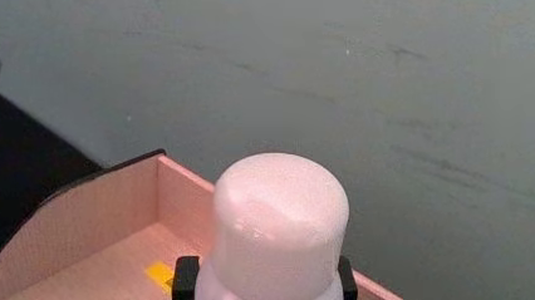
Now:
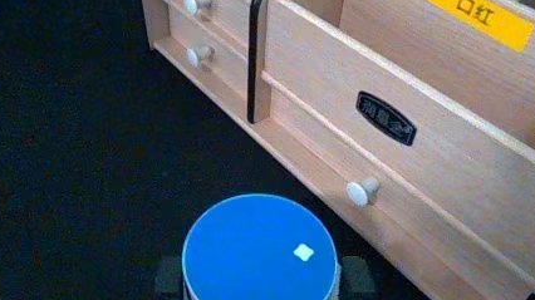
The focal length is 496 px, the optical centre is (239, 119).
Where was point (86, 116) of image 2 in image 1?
out of view
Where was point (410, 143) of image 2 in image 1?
out of view
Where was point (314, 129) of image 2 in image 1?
out of view
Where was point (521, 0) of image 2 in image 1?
out of view
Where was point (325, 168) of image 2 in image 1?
out of view
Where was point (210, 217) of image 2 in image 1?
out of view
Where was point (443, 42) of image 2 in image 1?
out of view
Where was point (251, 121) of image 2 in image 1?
out of view
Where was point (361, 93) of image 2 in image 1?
out of view
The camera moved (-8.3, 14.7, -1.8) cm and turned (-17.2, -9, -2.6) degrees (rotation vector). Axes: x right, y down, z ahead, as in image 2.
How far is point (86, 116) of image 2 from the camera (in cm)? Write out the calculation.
Match in image 1: out of view, so can't triangulate
Estimated depth ≈ 30.5 cm
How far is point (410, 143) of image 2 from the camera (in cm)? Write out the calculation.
Match in image 1: out of view, so can't triangulate
Estimated depth ≈ 19.9 cm
